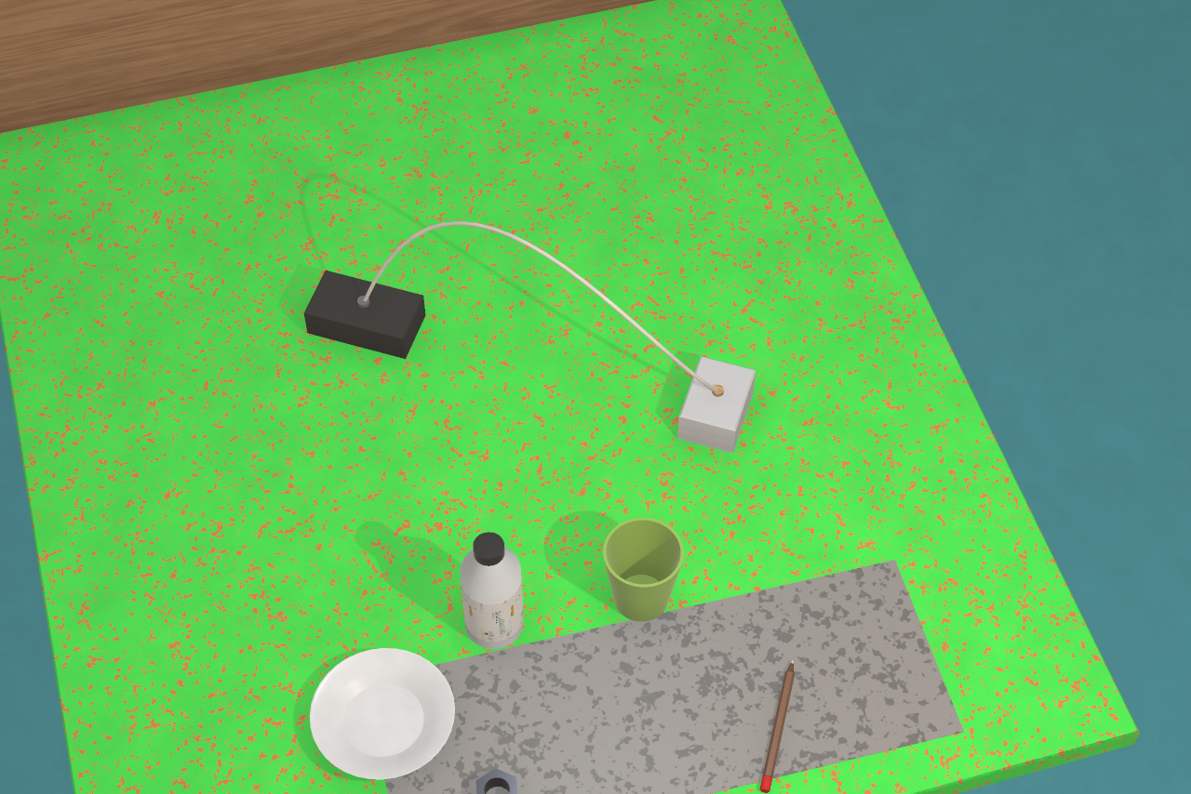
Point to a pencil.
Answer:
(777, 730)

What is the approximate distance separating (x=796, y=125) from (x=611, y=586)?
2.320 feet

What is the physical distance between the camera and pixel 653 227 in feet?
7.724

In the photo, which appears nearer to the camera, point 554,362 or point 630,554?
point 630,554

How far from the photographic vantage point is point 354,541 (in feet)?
6.914

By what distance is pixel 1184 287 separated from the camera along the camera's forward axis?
322.0 centimetres

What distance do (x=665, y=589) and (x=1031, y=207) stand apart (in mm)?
1547

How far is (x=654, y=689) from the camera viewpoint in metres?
2.011

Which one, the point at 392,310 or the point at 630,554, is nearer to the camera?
the point at 630,554

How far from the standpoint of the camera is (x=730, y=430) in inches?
84.16

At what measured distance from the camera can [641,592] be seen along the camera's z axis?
198.6 centimetres

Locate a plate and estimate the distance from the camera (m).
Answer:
(381, 713), 1.989 m

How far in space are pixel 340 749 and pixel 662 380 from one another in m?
0.552

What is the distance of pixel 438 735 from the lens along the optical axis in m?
1.963

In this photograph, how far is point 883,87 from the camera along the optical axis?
3.467 m

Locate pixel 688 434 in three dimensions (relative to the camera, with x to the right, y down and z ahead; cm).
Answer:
(9.9, 4.0, 216.9)

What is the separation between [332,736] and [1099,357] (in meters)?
1.613

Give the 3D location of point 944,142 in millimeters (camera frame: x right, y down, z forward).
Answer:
(585, -426, 3396)

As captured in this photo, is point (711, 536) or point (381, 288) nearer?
point (711, 536)
